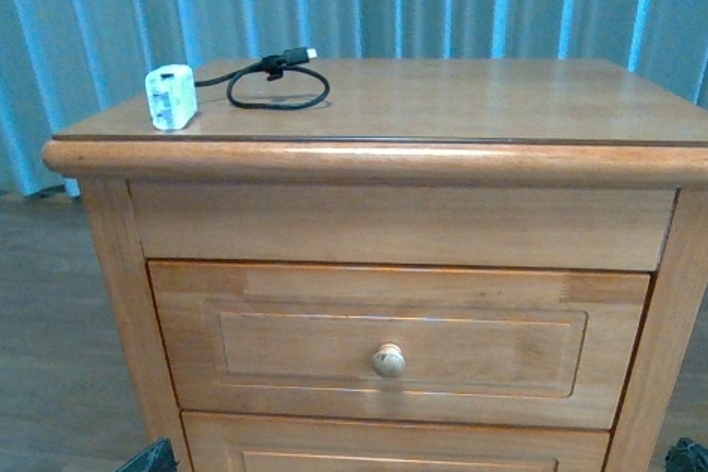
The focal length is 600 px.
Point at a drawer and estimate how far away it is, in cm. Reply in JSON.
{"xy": [500, 348], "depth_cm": 46.6}
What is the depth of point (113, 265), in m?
0.453
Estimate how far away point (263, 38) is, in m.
1.490
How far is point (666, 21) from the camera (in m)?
1.381
